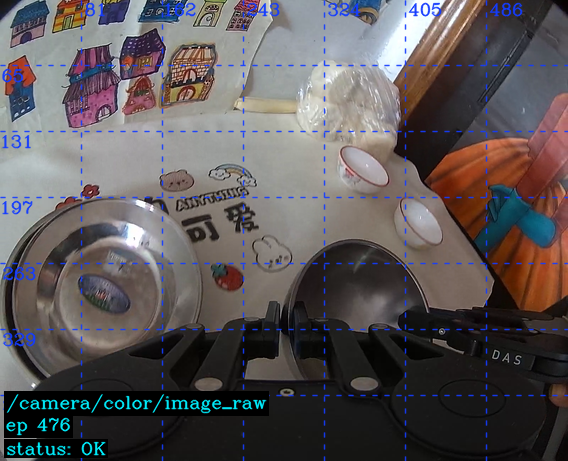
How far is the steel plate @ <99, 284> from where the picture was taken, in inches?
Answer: Around 6.6 inches.
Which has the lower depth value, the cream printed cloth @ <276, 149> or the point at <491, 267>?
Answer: Pretty sure it's the cream printed cloth @ <276, 149>.
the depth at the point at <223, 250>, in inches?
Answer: 9.7 inches or so.
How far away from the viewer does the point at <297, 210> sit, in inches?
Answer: Somewhere near 12.5 inches.
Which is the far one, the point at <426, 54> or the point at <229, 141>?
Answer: That's the point at <426, 54>.
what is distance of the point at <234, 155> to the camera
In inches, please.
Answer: That's 13.2 inches.
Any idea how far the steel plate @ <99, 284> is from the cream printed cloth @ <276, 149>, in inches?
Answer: roughly 12.0 inches
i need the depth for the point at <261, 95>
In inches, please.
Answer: I'd estimate 16.6 inches.
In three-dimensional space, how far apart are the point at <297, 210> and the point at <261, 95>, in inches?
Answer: Roughly 10.0 inches.
